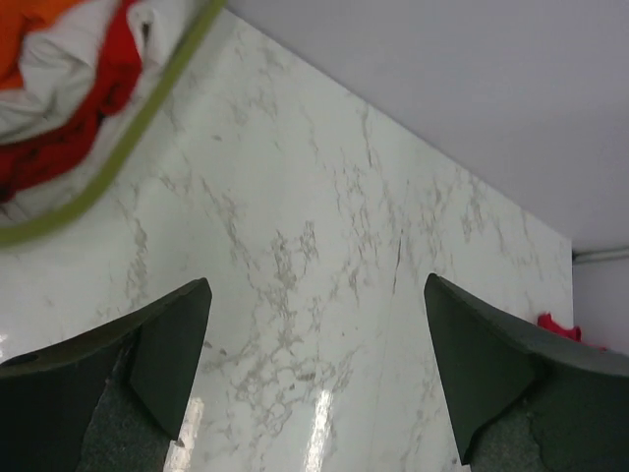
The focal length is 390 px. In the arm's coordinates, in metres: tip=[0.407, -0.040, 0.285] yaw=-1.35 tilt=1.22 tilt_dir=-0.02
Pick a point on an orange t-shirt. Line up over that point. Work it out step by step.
Orange t-shirt: at (23, 17)
Where the gripper would land: (165, 319)
Error right in the picture ~ -0.125 m
Error up in the picture ~ 0.159 m
Picture right, in the arm's axes = (cos(yaw), sin(yaw)) = (cos(-1.35), sin(-1.35)) = (0.219, -0.976)
Picture up, in the arm's axes = (-sin(yaw), cos(yaw)) = (0.976, 0.219)
Move = error right * picture right + error up * picture up = -0.125 * (0.219, -0.976) + 0.159 * (0.976, 0.219) = (0.128, 0.157) m
Target = tip + move = (0.407, -0.040) + (0.128, 0.157) = (0.535, 0.117) m
Distance to move = sqrt(0.128**2 + 0.157**2) = 0.203 m
Lined up already (within 0.02 m)? 0.203 >= 0.02, so no
